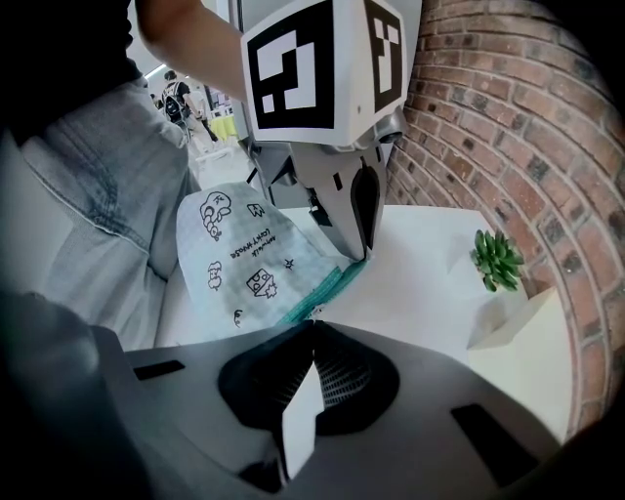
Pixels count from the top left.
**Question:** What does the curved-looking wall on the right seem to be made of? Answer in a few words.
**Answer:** Reddish-brown bricks

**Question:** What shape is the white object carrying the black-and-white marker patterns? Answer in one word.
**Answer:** Cube

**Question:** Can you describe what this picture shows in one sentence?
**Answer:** A wide-angle view shows a grey gripper with a black-and-white marker cube at a pale blue item with cartoon drawings on a white table, with a person in jeans standing on the left and a brick wall and small green plant on the right.

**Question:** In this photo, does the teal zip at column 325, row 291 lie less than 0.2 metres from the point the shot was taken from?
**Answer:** yes

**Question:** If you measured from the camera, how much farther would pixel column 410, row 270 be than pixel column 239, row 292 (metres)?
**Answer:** 0.045 metres

